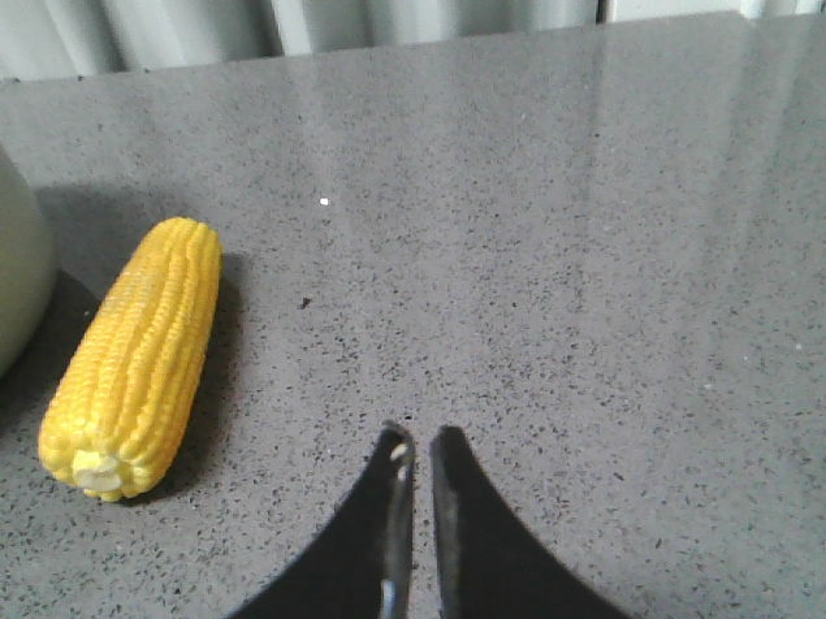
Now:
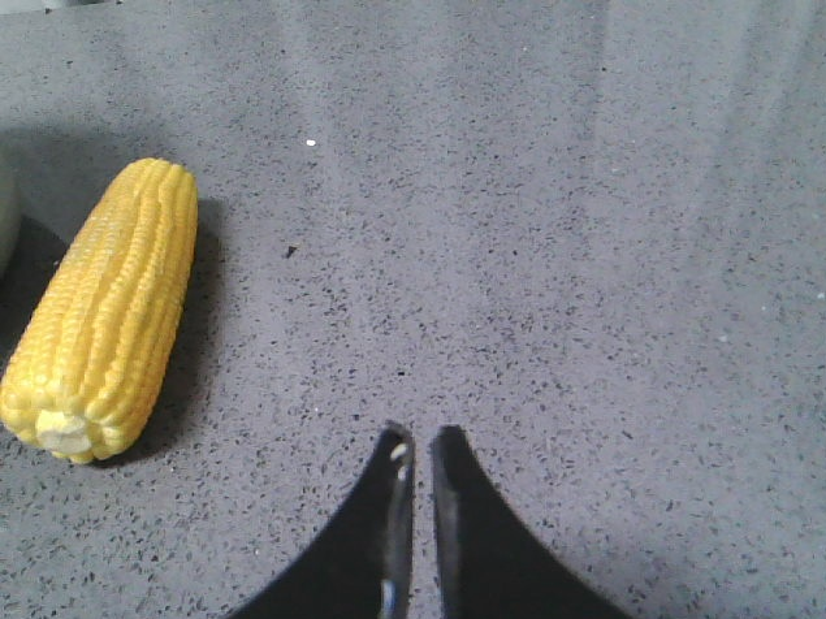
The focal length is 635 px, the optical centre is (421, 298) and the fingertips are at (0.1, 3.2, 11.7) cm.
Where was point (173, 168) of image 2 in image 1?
[200, 226]
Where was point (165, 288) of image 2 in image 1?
[191, 337]
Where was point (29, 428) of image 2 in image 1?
[65, 467]
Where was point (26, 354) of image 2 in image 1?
[66, 398]
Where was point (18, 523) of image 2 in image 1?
[50, 557]
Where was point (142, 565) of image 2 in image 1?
[166, 597]
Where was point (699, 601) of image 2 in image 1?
out of view
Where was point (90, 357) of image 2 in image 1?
[124, 401]
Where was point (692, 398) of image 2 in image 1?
[679, 442]
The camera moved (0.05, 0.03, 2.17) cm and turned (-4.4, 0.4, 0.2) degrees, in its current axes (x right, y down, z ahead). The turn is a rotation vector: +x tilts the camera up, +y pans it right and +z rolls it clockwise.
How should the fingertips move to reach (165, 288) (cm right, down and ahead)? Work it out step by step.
In image 1: (191, 337)
Lens distortion: small
With the camera's turn undone = (191, 337) rotated by (4.4, -0.4, -0.2) degrees = (186, 289)
Disparity in x = 186 - 165 = 21 px
Pixels from centre = 186 - 421 = -235 px
Depth = (focal length · move right - pixels from centre · move ahead) / disparity = (635 · 0.05 - (-235) · 2.17) / 21 = (31.75 - (-509.95)) / 21 = 541.7 / 21 = 25.8 cm
Right of the camera = (x - centre x) · depth / focal length = (165 - 421) · 25.8 / 635 = -10.4 cm
Down from the camera = (y - centre y) · depth / focal length = (288 - 298) · 25.8 / 635 = -0.4 cm
Offset = (right, down, depth) - fingertips = (-10.4, -0.4, 25.8) - (0.1, 3.2, 11.7) = (-10.5, -3.6, 14.1) cm
Is that point where the fingertips would close? no
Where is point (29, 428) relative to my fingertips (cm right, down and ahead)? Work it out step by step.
In image 1: (65, 467)
Lens distortion: small
With the camera's turn undone = (65, 467) rotated by (4.4, -0.4, -0.2) degrees = (66, 418)
Disparity in x = 66 - 29 = 37 px
Pixels from centre = 66 - 421 = -355 px
Depth = (focal length · move right - pixels from centre · move ahead) / disparity = (635 · 0.05 - (-355) · 2.17) / 37 = (31.75 - (-770.35)) / 37 = 802.1 / 37 = 21.7 cm
Right of the camera ≈ -13.2 cm
Down from the camera ≈ 4.4 cm
Offset = (right, down, depth) - fingertips = (-13.2, 4.4, 21.7) - (0.1, 3.2, 11.7) = (-13.3, 1.2, 10.0) cm
Is that point where the fingertips would close? no
